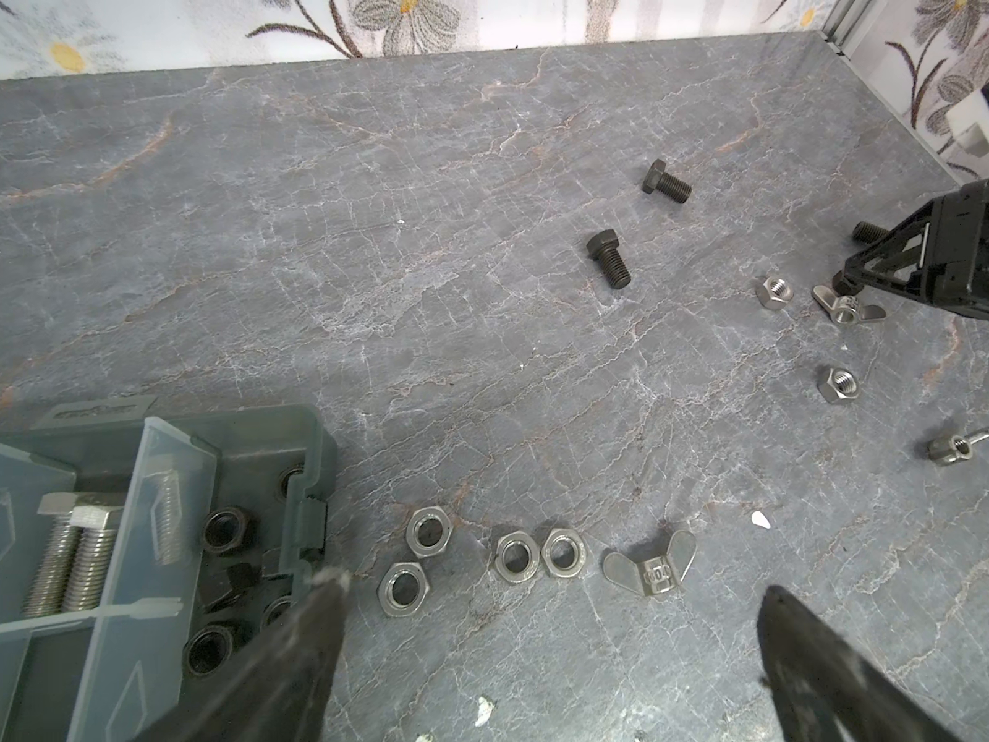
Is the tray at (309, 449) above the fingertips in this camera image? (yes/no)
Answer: Yes.
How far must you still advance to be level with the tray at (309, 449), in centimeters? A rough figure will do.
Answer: 10
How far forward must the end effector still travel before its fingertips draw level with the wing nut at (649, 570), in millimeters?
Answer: 97
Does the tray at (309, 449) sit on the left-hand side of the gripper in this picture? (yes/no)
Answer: Yes.
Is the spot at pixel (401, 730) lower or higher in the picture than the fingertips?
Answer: Lower.
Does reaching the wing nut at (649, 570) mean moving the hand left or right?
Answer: right
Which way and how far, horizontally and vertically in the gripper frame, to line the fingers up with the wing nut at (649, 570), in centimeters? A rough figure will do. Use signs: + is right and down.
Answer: [6, 11]
